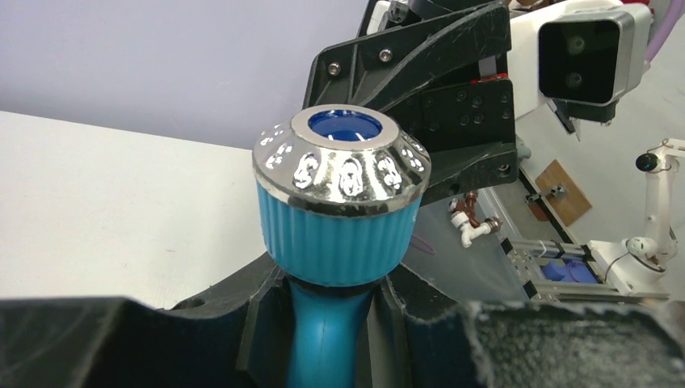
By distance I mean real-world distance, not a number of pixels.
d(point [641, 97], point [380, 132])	253.4 cm
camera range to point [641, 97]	194.0 cm
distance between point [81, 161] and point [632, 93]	256.6 cm
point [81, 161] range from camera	64.2 cm
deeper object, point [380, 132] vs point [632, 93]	point [632, 93]
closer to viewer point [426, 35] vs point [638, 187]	point [426, 35]
